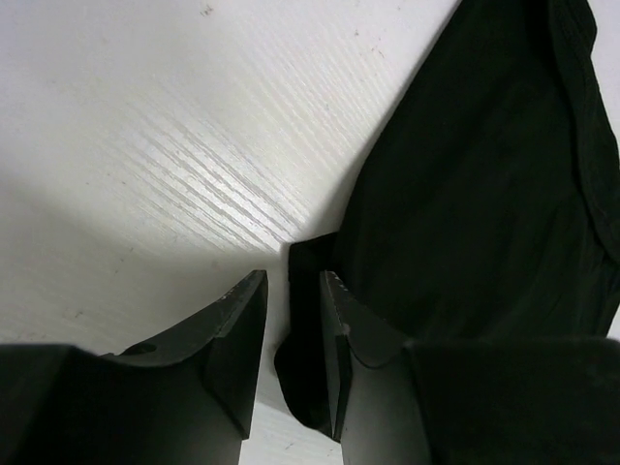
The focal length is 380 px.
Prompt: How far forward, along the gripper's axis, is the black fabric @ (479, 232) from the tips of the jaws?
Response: 0.071 m

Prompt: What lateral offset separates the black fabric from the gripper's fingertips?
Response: 0.115 m to the right

